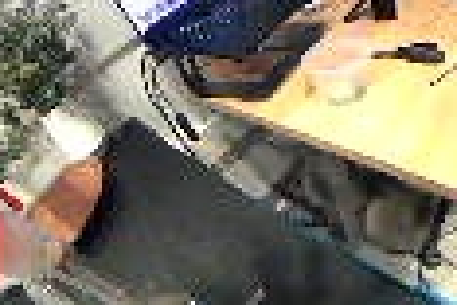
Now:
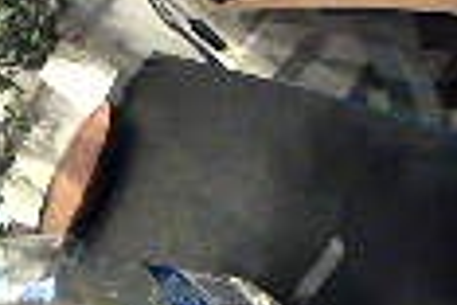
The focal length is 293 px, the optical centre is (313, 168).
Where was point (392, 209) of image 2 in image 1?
[290, 276]
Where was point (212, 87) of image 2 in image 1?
[189, 176]
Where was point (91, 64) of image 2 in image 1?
[84, 120]
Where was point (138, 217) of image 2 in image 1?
[123, 259]
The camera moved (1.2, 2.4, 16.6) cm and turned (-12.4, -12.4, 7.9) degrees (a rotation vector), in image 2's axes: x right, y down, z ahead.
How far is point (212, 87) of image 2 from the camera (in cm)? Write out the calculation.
Match in image 1: (189, 176)
Lens distortion: too large to triangulate
Depth ≈ 32.4 cm
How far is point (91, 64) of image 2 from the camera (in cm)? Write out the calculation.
Match in image 1: (84, 120)
Lens distortion: too large to triangulate
Depth ≈ 42.8 cm
